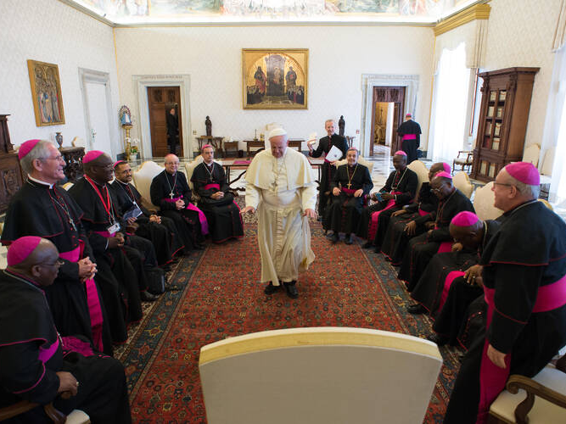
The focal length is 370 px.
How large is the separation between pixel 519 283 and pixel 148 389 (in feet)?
8.73

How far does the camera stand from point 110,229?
3.64m

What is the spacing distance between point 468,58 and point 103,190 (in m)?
12.3

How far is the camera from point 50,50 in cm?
1045

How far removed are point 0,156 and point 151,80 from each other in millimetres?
8098

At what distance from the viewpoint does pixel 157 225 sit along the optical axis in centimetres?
515

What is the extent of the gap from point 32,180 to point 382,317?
3.37 m

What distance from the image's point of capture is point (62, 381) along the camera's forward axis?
1.90m

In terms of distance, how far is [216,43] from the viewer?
47.5ft

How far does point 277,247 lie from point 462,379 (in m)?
2.42

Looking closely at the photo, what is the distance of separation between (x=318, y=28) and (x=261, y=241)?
12.7 meters

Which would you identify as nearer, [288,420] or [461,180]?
[288,420]

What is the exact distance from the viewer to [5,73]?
8737 millimetres

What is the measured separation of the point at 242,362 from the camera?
0.96 meters

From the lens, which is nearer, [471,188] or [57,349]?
[57,349]

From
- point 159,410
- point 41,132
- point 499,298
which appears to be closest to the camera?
point 499,298

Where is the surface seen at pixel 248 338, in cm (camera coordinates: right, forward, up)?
(-9, 98, -33)

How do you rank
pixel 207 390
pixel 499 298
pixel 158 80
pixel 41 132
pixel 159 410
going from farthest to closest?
pixel 158 80 → pixel 41 132 → pixel 159 410 → pixel 499 298 → pixel 207 390

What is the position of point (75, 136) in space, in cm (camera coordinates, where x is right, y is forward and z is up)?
(-656, 1175, 238)

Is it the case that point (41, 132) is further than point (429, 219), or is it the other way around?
point (41, 132)

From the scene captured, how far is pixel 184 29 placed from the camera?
565 inches

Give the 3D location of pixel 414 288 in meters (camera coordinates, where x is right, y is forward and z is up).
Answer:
(1.47, 4.18, -0.86)

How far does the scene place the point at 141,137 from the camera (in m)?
15.4
